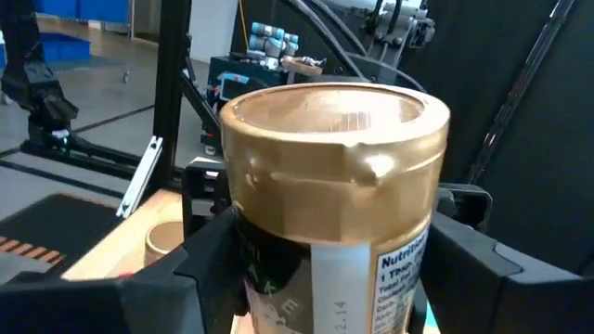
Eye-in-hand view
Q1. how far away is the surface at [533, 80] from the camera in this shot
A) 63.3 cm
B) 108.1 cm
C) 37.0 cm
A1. B) 108.1 cm

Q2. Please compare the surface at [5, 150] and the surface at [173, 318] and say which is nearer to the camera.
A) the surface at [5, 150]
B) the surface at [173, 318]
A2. B) the surface at [173, 318]

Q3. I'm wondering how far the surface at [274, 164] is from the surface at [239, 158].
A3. 1.0 cm

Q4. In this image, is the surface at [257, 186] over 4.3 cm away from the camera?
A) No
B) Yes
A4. B) Yes

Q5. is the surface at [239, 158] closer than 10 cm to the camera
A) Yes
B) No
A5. A) Yes

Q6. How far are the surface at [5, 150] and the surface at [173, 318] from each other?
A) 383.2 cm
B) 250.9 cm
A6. B) 250.9 cm

